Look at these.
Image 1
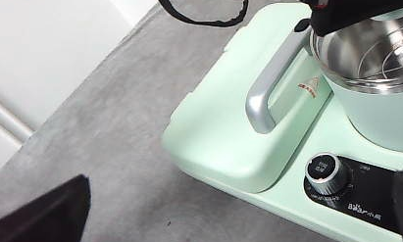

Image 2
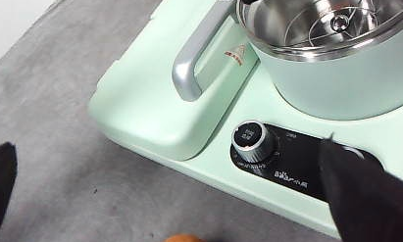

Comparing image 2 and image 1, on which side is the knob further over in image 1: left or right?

right

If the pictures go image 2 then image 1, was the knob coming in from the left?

yes

